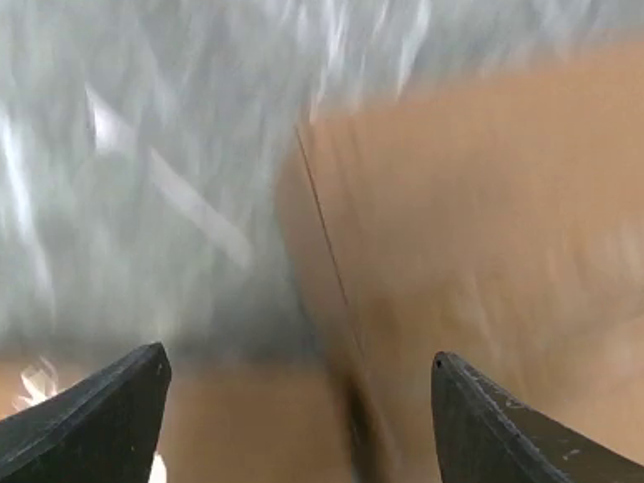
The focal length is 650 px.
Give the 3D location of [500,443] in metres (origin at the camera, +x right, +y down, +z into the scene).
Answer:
(0.025, 0.029, 0.090)

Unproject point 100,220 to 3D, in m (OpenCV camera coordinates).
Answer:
(-0.095, -0.009, 0.280)

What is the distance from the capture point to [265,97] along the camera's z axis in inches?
11.66

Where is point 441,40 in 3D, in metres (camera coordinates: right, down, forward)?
(0.056, -0.093, 0.310)

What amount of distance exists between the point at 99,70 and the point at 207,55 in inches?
1.86

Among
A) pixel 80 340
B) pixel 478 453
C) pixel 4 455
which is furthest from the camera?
pixel 80 340

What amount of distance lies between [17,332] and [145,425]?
0.165 m

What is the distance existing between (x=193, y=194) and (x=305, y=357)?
0.283 ft

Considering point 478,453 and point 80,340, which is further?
point 80,340

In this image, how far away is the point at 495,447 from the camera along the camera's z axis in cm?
9.3

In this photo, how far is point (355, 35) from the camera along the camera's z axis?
30.5 centimetres

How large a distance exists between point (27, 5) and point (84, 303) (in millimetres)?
132

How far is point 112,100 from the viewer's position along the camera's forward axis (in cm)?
28.7

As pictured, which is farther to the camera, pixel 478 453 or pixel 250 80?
pixel 250 80

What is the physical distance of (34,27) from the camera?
287 millimetres

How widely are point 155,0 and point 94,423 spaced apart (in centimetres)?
23.9

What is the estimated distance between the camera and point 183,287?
0.281 metres

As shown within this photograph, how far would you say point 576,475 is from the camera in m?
0.077

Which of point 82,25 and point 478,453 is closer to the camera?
point 478,453

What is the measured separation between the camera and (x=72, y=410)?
0.101m

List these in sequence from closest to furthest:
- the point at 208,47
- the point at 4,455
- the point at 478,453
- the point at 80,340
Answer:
the point at 4,455 < the point at 478,453 < the point at 80,340 < the point at 208,47

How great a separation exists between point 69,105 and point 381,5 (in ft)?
0.485

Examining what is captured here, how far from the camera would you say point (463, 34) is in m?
0.312
